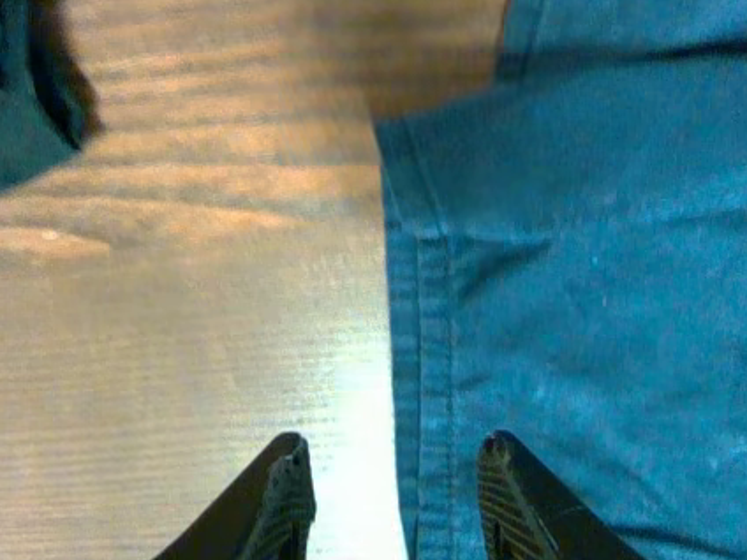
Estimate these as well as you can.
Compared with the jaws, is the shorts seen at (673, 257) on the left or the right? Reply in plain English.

The shorts seen at (673, 257) lies to the gripper's right.

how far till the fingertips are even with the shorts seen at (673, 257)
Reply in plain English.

For the fingertips to be even with the shorts seen at (673, 257), the arm must advance 4.2 in.

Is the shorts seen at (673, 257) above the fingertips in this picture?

Yes.

